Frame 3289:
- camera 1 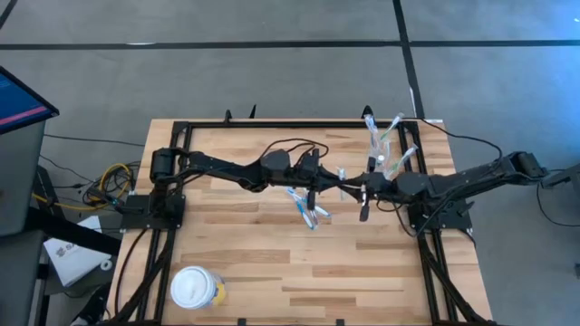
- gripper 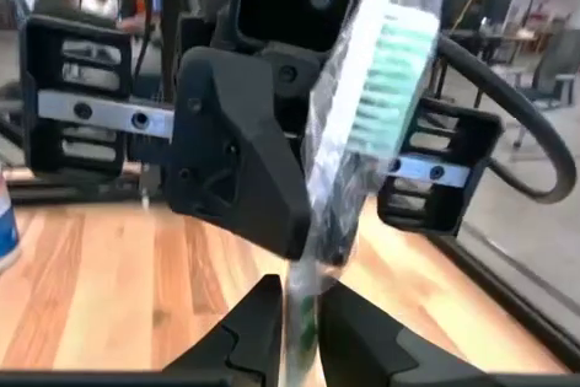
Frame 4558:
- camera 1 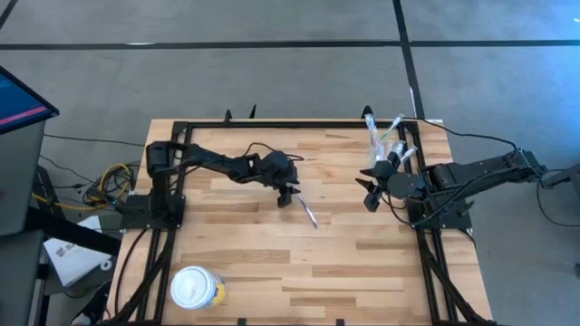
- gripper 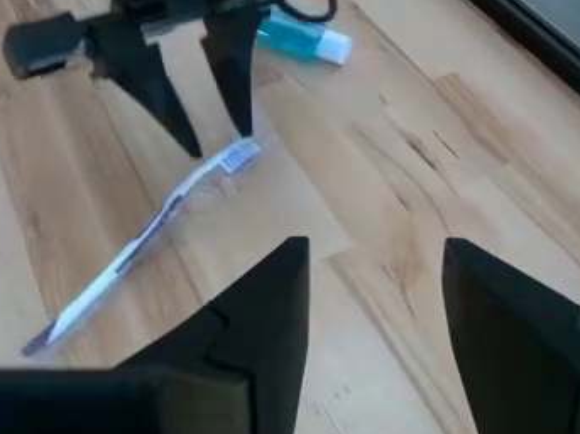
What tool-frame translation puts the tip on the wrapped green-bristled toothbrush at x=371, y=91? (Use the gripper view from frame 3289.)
Right by 0.014 metres / up by 0.052 metres / back by 0.003 metres.
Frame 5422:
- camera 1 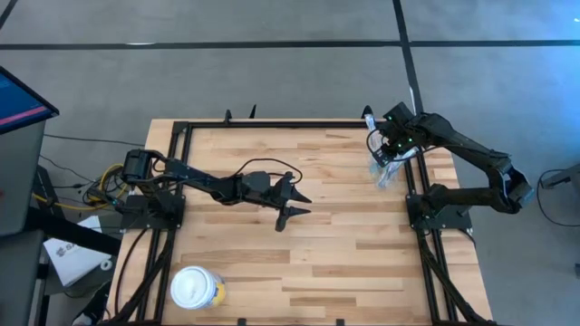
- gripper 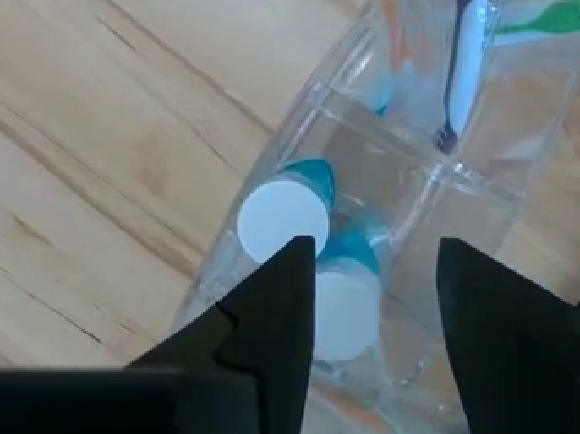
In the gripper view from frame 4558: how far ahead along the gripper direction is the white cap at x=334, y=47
0.337 metres.
